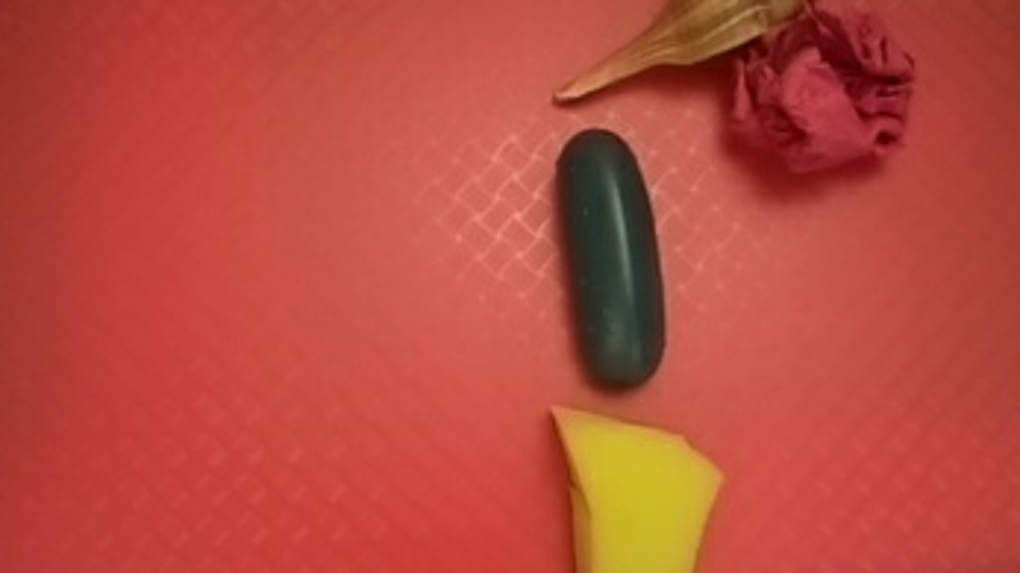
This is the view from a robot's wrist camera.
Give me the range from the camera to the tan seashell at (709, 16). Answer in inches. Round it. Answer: 10 in
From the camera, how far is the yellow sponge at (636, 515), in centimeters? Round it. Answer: 25 cm
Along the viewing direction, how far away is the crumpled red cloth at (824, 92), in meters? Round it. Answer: 0.25 m
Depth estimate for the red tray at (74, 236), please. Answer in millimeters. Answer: 274 mm
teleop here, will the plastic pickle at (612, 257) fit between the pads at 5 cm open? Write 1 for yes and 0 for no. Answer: 1
